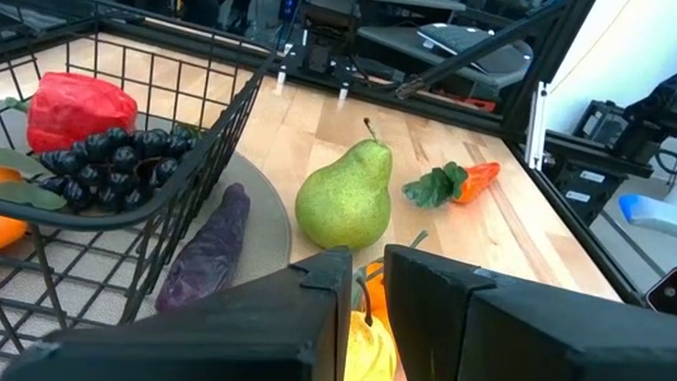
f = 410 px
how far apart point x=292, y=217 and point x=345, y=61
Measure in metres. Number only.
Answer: 0.376
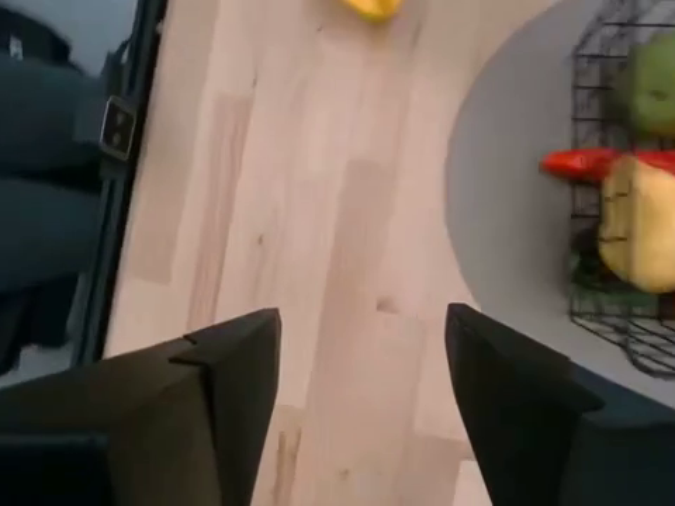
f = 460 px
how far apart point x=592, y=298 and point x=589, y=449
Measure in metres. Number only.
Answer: 0.378
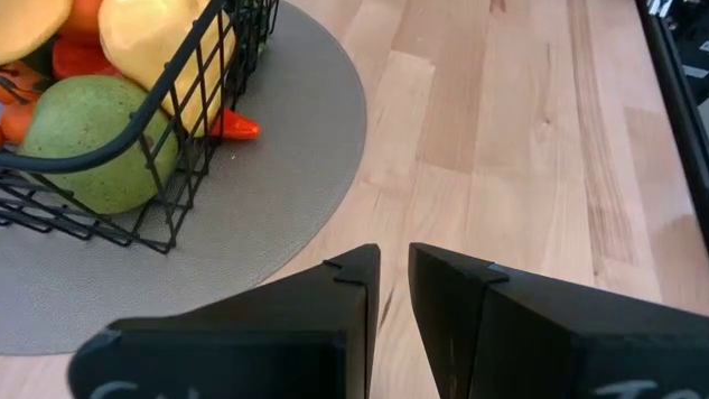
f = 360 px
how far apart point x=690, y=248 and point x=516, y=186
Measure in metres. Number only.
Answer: 0.153
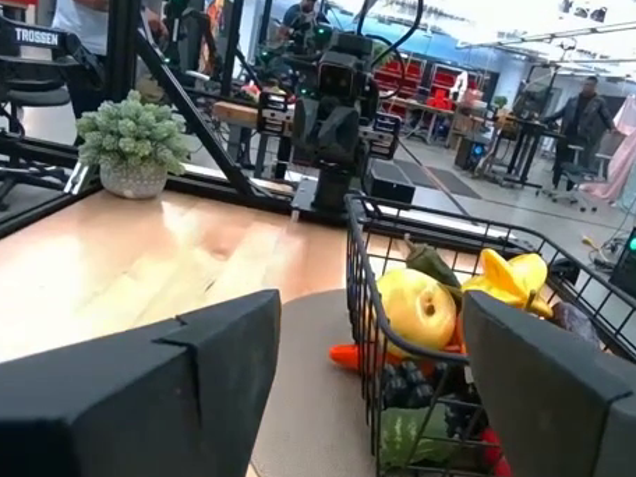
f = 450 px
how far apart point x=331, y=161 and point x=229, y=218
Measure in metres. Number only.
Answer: 0.188
